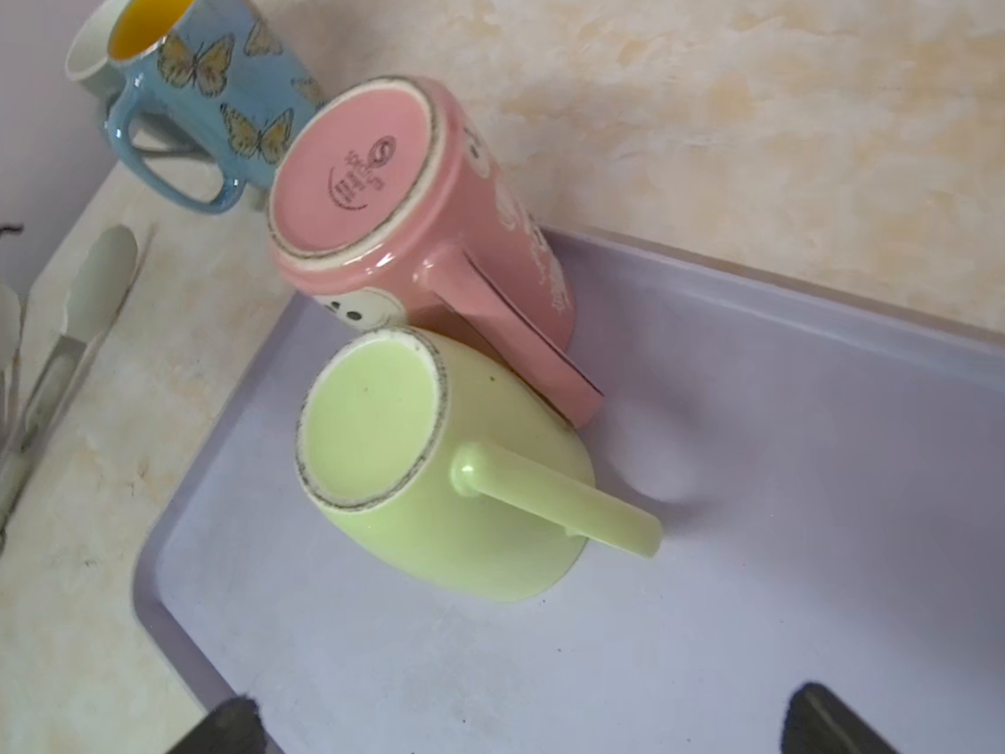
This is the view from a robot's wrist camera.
[INFO] the light green ceramic mug @ <442, 463> width: 71 mm
[INFO] the light green ceramic mug @ <442, 463> size along longest axis: 118 mm
[INFO] the pink mug @ <406, 236> to the light green ceramic mug @ <442, 463> dist: 71 mm
[INFO] range to the light green ceramic mug @ <442, 463>: 176 mm
